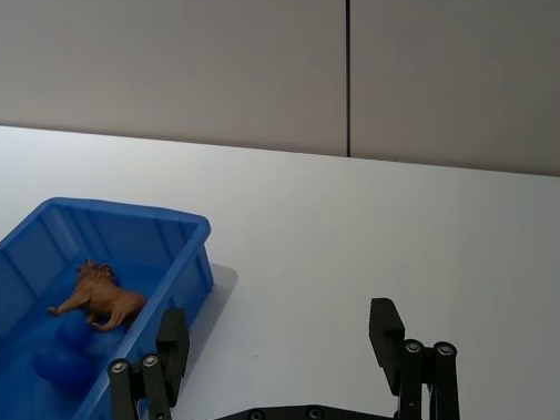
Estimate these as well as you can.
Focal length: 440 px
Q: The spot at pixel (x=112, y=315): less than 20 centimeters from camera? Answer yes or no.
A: no
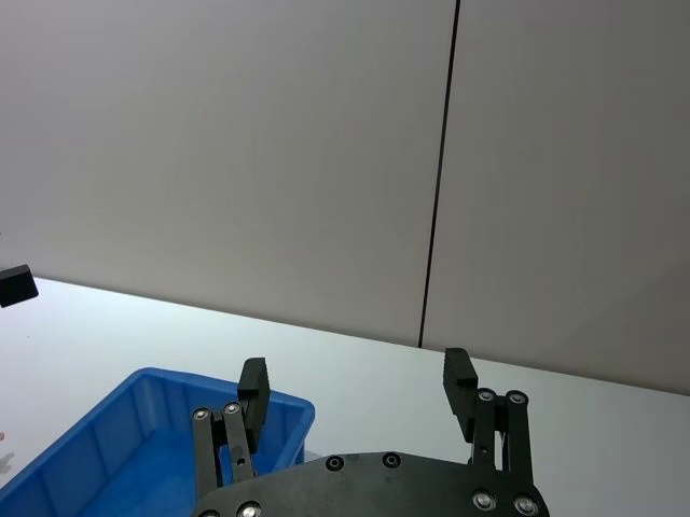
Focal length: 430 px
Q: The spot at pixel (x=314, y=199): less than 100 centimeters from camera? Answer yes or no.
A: yes
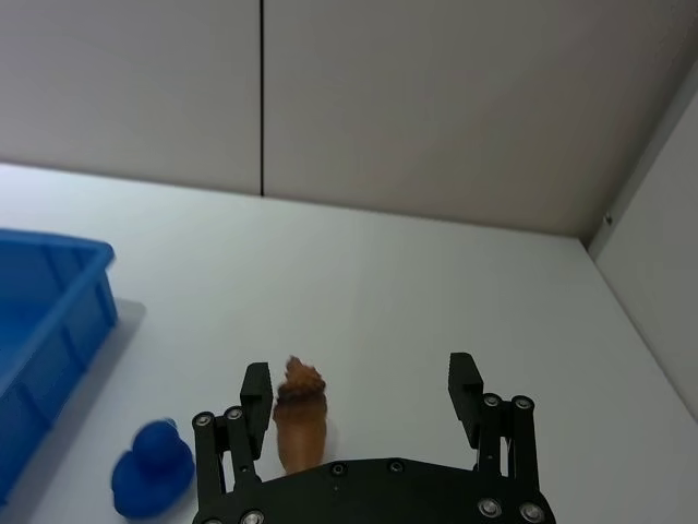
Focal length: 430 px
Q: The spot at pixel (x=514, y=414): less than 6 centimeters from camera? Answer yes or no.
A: no
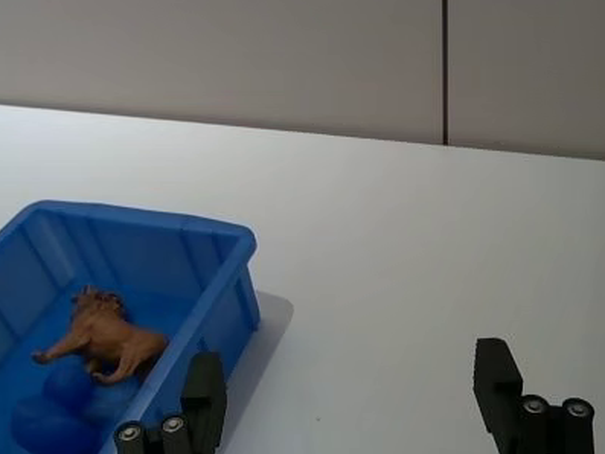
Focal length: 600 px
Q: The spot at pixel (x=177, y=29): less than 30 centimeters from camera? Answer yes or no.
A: no
